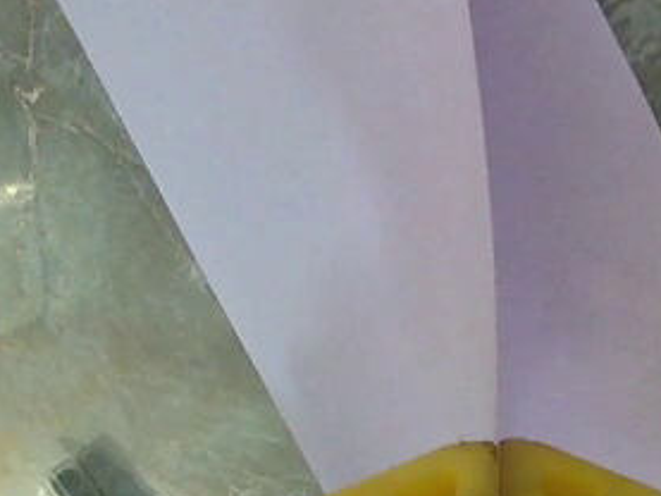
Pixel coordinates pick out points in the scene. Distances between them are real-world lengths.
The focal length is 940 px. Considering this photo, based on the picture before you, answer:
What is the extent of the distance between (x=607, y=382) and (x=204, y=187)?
0.074m

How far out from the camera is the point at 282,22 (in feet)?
0.364

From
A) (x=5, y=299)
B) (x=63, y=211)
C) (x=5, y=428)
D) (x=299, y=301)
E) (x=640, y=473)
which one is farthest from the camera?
(x=5, y=428)

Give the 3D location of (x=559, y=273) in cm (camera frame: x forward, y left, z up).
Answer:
(9.5, -2.4, -0.3)

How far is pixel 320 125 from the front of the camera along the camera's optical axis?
11.5 cm

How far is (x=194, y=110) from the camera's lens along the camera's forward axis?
0.455ft

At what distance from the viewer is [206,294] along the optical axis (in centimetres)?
17.0

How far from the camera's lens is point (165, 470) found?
241 mm

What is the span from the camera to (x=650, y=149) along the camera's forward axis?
79mm

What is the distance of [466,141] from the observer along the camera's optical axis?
96mm

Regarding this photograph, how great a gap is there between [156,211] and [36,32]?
37 millimetres

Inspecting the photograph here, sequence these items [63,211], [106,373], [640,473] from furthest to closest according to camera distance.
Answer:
1. [106,373]
2. [63,211]
3. [640,473]

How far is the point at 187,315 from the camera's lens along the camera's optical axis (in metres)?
0.182

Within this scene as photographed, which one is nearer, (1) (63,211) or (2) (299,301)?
(2) (299,301)

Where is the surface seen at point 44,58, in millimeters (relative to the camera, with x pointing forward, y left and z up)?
(173, 50, 34)

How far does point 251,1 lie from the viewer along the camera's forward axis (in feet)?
0.372

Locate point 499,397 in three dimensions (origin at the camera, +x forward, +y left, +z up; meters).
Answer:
(0.114, -0.021, -0.018)

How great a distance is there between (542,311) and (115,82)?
0.085 meters

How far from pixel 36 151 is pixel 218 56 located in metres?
0.085

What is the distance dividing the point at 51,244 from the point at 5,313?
0.069 m

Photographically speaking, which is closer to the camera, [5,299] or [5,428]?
[5,299]

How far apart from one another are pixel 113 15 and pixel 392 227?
5.9cm
